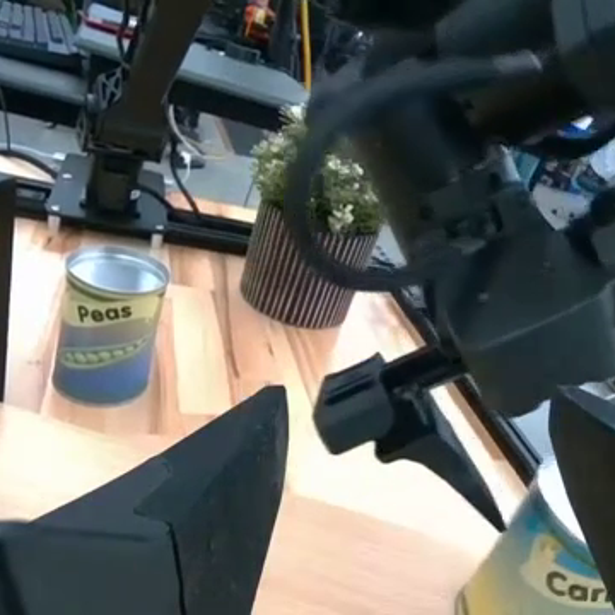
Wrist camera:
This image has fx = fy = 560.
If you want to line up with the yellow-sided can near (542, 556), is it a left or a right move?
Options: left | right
right
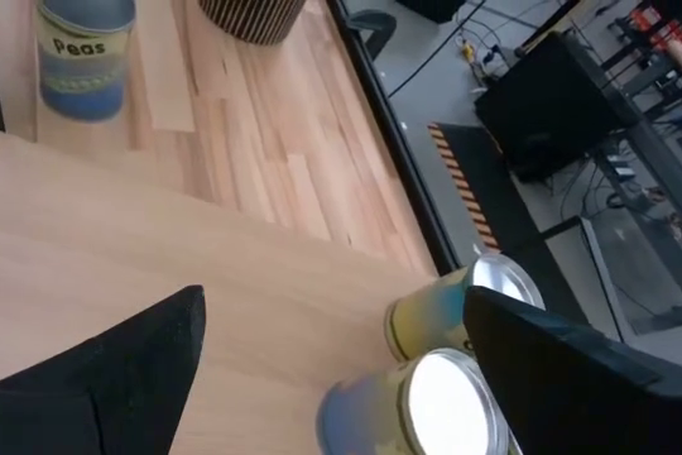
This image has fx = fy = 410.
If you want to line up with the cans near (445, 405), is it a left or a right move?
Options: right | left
right
